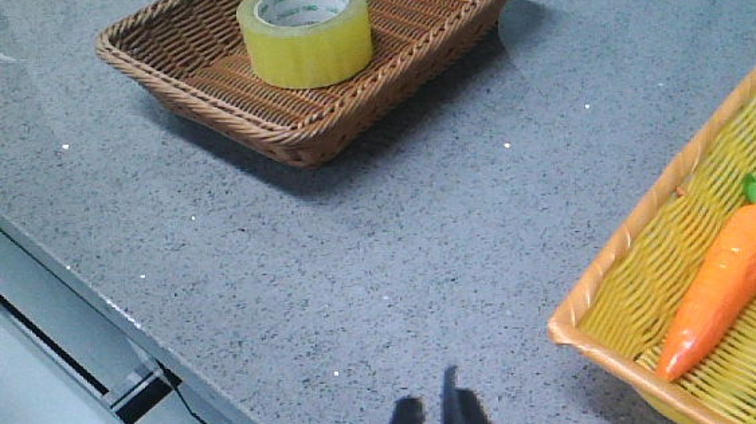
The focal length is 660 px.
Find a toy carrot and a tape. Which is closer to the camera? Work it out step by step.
Toy carrot: pixel (747, 252), depth ~ 38.5 cm
Tape: pixel (329, 46), depth ~ 54.2 cm
Depths: 38.5 < 54.2
Closer: toy carrot
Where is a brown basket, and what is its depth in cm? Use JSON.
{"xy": [434, 6], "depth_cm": 66.2}
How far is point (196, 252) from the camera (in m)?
0.47
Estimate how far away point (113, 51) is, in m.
0.52
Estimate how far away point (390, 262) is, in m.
0.45
